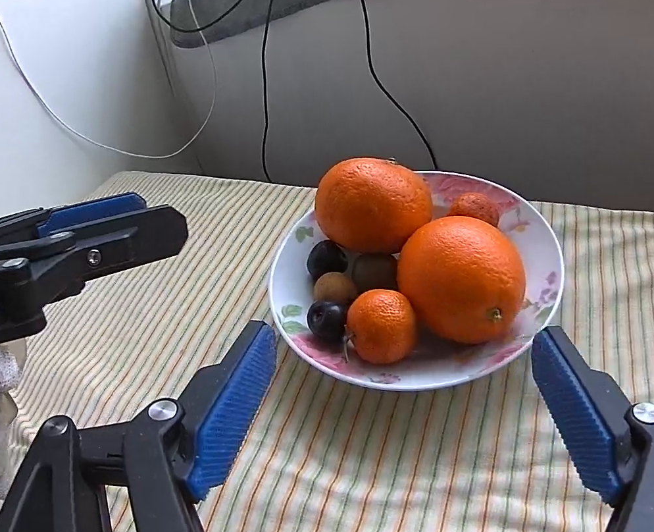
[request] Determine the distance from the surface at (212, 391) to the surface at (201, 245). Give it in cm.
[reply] 27.1 centimeters
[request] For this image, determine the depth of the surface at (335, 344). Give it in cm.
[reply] 21.7 centimeters
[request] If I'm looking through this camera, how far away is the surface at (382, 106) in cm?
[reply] 46.1 centimeters
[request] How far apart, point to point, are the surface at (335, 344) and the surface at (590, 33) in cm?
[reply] 38.2 centimeters
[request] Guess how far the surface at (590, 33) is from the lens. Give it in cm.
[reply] 29.3 centimeters
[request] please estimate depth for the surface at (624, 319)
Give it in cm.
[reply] 19.5 centimeters
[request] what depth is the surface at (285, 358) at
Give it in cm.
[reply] 24.5 centimeters
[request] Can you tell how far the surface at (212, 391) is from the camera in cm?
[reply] 8.7 centimeters
